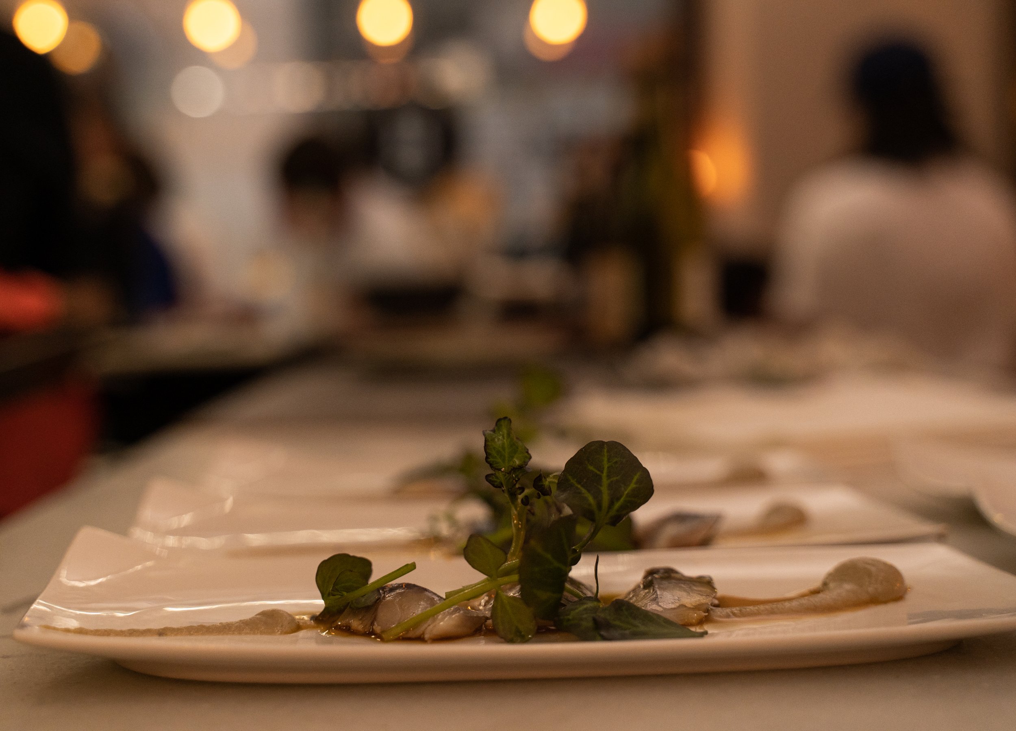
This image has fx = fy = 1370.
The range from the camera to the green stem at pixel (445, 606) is 362mm.
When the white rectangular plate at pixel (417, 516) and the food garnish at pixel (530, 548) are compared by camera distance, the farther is the white rectangular plate.
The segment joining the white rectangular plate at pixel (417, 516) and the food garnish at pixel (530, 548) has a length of 171mm.
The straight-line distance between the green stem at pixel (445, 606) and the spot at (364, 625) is 25mm.
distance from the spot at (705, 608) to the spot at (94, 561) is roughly 179mm
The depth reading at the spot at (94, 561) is 404mm.
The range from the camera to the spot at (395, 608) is 369mm.
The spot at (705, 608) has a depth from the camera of 372mm.
